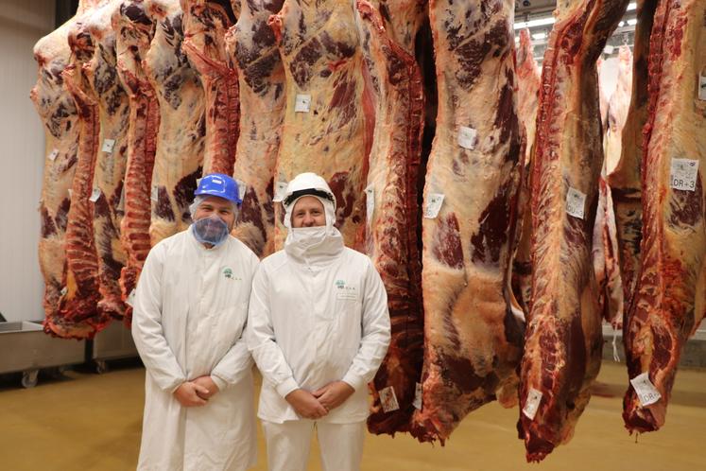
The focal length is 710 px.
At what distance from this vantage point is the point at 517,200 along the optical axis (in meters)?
3.04

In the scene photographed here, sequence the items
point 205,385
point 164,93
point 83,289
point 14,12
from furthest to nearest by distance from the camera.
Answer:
point 14,12, point 83,289, point 164,93, point 205,385

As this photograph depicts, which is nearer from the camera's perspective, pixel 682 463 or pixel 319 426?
pixel 319 426

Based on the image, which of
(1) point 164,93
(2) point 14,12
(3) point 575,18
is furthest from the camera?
(2) point 14,12

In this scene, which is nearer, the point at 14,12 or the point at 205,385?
the point at 205,385

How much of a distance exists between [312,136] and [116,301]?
7.95 ft

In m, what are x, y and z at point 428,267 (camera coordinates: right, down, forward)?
(0.32, 0.13, 2.97)

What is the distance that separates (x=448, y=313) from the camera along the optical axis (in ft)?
9.66

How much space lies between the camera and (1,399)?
23.2 feet

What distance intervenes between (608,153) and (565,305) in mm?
3379

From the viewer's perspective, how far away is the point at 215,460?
3156 mm

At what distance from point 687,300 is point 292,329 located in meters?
1.49

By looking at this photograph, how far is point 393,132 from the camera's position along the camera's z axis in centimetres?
322

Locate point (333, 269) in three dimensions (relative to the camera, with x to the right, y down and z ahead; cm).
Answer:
(-8, 14, 302)

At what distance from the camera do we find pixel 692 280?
93.5 inches

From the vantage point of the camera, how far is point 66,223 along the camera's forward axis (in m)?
6.16

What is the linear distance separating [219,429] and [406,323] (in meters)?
0.96

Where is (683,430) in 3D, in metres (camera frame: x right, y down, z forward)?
(2.69, 1.59, 5.78)

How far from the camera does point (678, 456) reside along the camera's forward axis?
16.6ft

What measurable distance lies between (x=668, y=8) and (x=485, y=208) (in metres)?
1.00

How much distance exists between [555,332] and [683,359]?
711 cm

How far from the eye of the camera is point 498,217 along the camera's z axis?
2.97 m

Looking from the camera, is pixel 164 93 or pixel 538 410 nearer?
pixel 538 410
